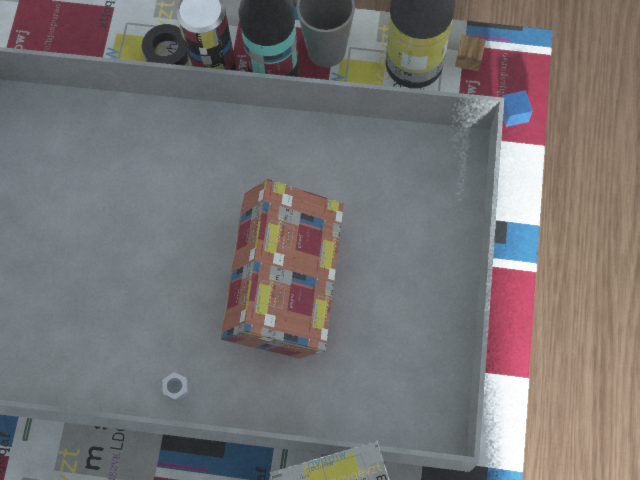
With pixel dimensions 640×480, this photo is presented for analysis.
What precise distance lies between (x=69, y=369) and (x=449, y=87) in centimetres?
54.6

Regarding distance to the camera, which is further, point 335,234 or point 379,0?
point 379,0

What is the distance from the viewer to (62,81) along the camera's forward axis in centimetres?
119.9

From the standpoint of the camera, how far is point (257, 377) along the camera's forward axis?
1089 millimetres

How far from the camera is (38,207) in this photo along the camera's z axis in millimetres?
1159

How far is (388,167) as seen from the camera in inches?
45.97

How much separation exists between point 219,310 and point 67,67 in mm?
334

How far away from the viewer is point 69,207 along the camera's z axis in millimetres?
1158

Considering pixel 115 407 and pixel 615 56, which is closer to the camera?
pixel 115 407

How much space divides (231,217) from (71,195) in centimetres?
18.8

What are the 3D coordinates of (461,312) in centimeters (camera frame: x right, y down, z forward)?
(15.6, 8.0, 110.9)

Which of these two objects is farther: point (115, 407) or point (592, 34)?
point (592, 34)

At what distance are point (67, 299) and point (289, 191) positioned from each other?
28.0 centimetres

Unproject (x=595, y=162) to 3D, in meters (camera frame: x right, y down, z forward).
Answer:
(0.507, -0.143, 1.854)

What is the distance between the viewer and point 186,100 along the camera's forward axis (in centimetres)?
120.1

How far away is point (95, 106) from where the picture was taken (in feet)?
3.939

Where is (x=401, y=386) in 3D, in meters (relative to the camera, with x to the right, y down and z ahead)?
(0.088, 0.157, 1.083)

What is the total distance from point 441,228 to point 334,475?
0.356 metres

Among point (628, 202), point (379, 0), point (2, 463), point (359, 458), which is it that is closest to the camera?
point (359, 458)

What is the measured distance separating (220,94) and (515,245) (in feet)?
1.257

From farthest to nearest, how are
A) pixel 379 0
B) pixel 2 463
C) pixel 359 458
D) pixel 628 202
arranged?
pixel 379 0 > pixel 628 202 > pixel 2 463 > pixel 359 458

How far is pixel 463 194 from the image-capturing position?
45.46 inches

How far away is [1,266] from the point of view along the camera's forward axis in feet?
3.727
